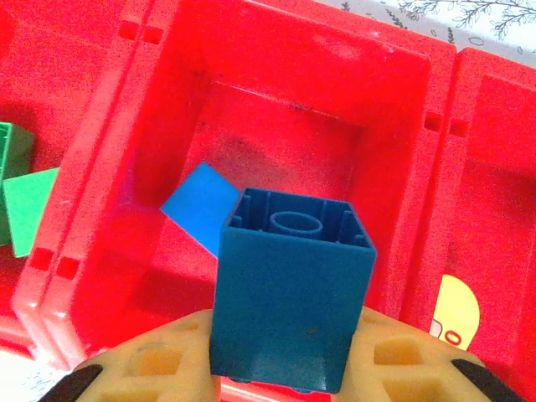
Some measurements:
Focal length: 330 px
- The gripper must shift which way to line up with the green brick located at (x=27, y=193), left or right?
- Left.
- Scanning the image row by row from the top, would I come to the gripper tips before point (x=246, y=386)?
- Yes.
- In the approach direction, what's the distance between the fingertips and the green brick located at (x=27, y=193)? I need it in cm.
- 7.4cm.
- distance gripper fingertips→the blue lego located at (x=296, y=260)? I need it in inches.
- 1.4in.
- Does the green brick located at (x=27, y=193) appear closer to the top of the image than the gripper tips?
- Yes.
